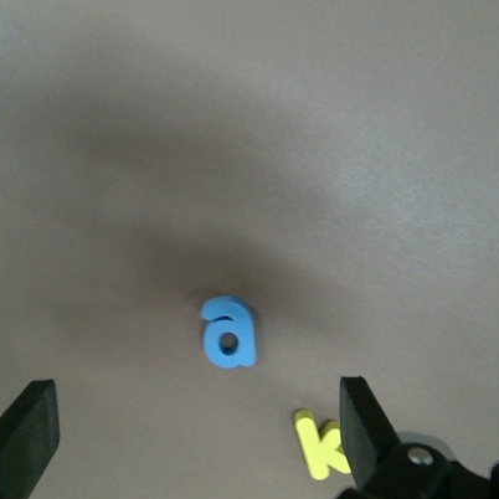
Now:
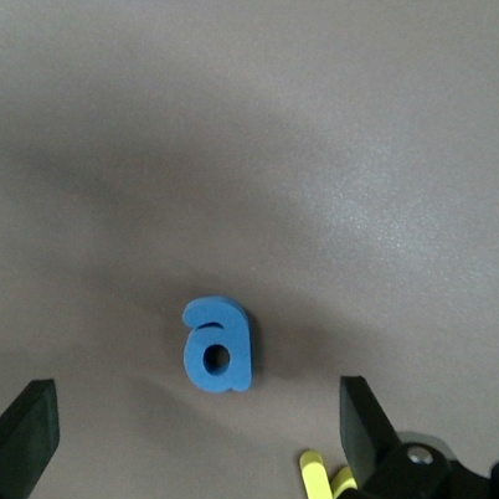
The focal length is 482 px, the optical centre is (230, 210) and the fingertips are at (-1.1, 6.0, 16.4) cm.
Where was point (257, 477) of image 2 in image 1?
[263, 430]
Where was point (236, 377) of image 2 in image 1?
[244, 356]
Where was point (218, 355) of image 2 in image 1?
[229, 339]
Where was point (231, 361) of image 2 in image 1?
[240, 345]
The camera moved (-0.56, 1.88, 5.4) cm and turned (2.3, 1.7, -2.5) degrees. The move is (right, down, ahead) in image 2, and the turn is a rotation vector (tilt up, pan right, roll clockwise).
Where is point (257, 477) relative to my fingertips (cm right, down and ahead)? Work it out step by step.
Same point in image 1: (263, 430)
Lens distortion: small
Corrected for the turn = (263, 430) rotated by (-2.3, -1.7, 2.5) degrees = (239, 454)
Disparity in y = 454 - 477 = -23 px
Pixels from centre = 454 - 210 = 244 px
Depth = (focal length * move down - pixels from centre * move ahead) / disparity = (482 * 1.88 - 244 * 5.4) / (-23) = (906.16 - 1317.6) / (-23) = -411.44 / (-23) = 17.9 cm
Right of the camera = (x - centre x) * depth / focal length = (257 - 230) * 17.9 / 482 = 1.0 cm
Down from the camera = (y - centre y) * depth / focal length = (477 - 210) * 17.9 / 482 = 9.9 cm
From the fingertips = (right, down, depth) - fingertips = (1.0, 9.9, 17.9) - (-1.1, 6.0, 16.4) = (2.1, 3.9, 1.5) cm
Is that point where the fingertips would close? no
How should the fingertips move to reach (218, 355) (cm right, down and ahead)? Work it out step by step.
Same point in image 1: (229, 339)
Lens distortion: small, but the parallax is too slight for a reliable depth
Depth: about 17.4 cm
Right of the camera = (x - centre x) * depth / focal length = (218 - 230) * 17.4 / 482 = -0.4 cm
Down from the camera = (y - centre y) * depth / focal length = (355 - 210) * 17.4 / 482 = 5.2 cm
From the fingertips = (right, down, depth) - fingertips = (-0.4, 5.2, 17.4) - (-1.1, 6.0, 16.4) = (0.7, -0.8, 1.0) cm
Is that point where the fingertips would close? maybe
